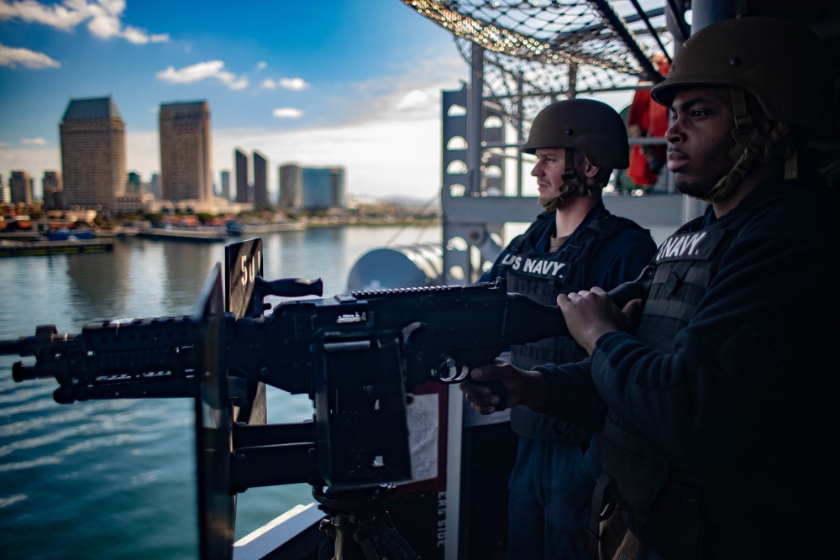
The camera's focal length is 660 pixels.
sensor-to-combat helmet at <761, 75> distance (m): 1.03
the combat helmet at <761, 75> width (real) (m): 0.26
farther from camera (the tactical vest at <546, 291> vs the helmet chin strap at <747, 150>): tactical vest
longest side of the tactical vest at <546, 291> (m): 0.54
